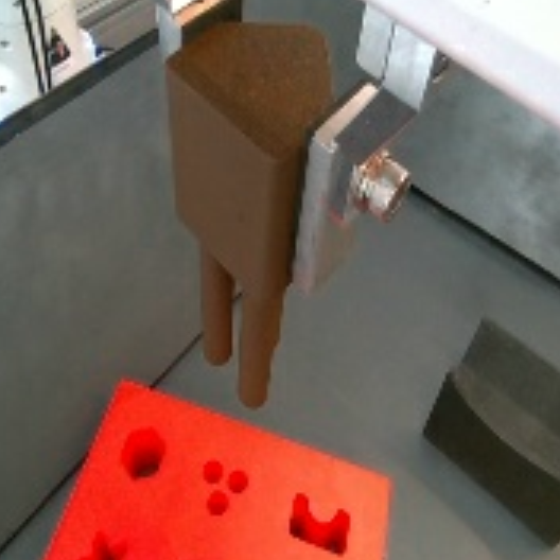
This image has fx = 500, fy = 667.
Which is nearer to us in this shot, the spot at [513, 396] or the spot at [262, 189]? The spot at [262, 189]
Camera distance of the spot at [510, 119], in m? 0.606 meters
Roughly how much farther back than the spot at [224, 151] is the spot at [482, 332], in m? 0.383 meters
